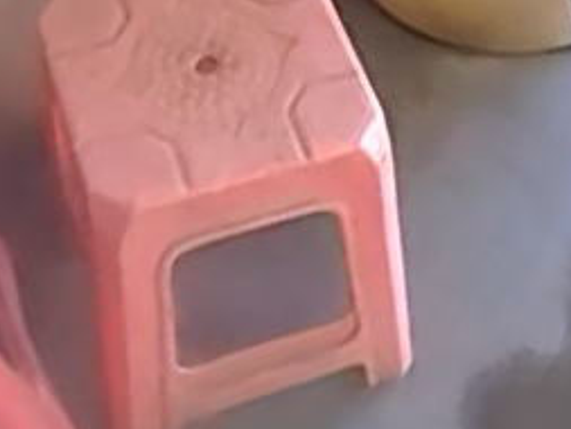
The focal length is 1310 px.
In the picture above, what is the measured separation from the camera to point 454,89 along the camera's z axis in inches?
72.60

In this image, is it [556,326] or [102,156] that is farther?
[556,326]

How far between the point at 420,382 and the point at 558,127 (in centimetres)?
44.9

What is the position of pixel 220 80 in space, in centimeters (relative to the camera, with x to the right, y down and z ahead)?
(-6.1, -12.6, 123.4)

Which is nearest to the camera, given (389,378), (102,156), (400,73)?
(102,156)

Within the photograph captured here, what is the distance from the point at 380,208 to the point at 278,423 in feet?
1.203

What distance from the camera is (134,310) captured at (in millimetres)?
1303

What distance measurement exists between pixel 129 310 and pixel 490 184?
629mm

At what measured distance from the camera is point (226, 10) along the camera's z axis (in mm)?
1282

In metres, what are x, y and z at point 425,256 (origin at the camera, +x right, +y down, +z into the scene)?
(0.180, 0.054, 1.680)

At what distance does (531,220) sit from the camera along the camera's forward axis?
1706 mm

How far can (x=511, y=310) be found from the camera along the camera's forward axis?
1625 mm

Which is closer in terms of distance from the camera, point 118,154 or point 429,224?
point 118,154

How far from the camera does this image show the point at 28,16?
138.8 cm

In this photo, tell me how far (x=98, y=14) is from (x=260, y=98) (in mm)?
187

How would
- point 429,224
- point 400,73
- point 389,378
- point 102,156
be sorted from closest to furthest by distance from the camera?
point 102,156 < point 389,378 < point 429,224 < point 400,73

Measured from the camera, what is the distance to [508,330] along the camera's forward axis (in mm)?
1607

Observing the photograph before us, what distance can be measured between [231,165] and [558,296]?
0.618 m

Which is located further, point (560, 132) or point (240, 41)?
point (560, 132)

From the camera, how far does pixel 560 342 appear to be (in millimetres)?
1599

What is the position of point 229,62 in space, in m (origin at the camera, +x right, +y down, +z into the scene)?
(-0.053, -0.144, 1.244)

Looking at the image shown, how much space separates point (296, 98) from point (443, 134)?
0.623m

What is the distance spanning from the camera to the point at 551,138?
1780 millimetres
